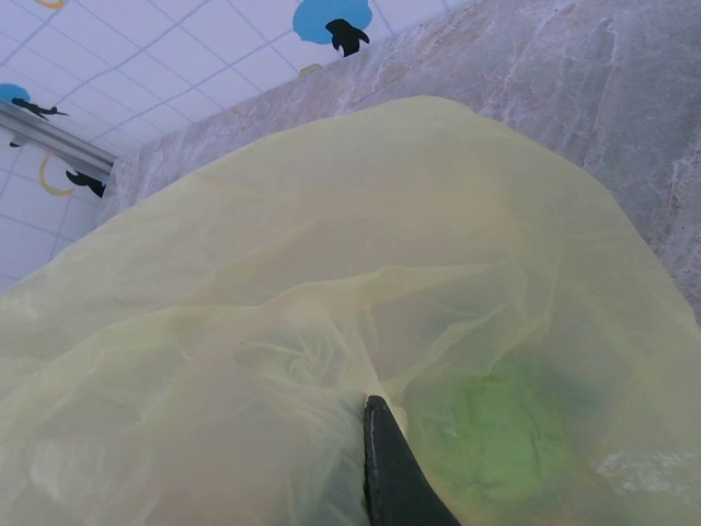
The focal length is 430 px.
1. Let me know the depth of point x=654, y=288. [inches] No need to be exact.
Its depth is about 9 in.
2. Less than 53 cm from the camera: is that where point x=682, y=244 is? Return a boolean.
True
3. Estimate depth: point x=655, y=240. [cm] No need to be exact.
The depth is 22 cm.
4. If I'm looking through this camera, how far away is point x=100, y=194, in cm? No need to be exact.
79 cm, roughly.
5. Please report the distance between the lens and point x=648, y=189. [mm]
Looks like 232 mm.
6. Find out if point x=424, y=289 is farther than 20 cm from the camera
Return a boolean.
True
